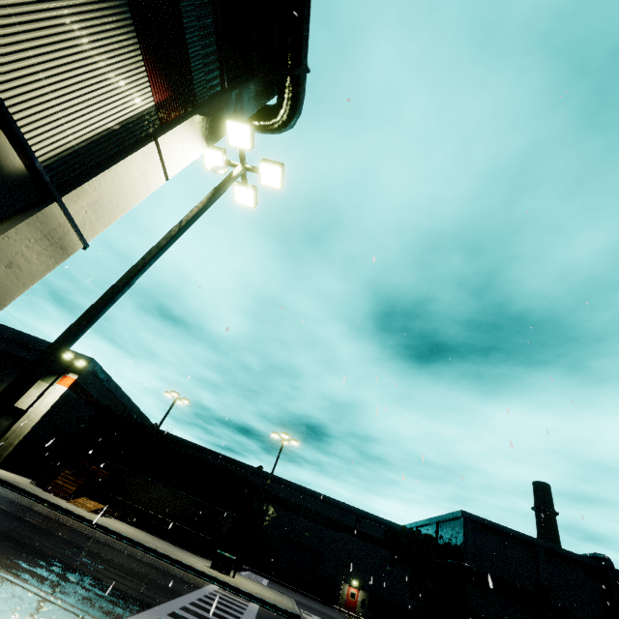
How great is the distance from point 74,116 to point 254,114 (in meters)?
7.71

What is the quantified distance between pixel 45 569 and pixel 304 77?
1630cm

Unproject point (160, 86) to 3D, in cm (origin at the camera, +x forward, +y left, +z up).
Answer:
(641, 310, 462)

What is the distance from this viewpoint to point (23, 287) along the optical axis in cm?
482

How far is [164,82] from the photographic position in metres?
6.50

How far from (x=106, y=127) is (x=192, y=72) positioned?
9.56ft

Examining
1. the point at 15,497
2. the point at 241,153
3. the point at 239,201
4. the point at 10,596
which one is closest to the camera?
the point at 10,596

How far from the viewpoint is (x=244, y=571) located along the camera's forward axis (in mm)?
34375

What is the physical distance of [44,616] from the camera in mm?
5090

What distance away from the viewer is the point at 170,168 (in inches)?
281

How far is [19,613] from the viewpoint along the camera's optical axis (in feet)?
15.9

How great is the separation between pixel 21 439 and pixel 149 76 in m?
34.2

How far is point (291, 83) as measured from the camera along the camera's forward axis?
33.4 ft

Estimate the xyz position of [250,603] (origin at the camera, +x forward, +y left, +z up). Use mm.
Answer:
(16703, 3158, -15842)

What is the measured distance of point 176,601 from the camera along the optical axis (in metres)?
10.7

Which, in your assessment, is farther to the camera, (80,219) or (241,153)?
(241,153)

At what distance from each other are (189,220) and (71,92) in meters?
2.81

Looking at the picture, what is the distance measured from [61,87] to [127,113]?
50.6 inches

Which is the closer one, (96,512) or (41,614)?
(41,614)

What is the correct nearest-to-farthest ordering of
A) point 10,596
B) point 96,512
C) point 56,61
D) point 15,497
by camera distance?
point 56,61 → point 10,596 → point 15,497 → point 96,512

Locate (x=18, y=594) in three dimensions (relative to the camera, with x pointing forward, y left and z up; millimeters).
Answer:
(5461, 5128, -5026)

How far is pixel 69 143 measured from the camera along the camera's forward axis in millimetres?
5027

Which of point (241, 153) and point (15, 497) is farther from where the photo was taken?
point (15, 497)
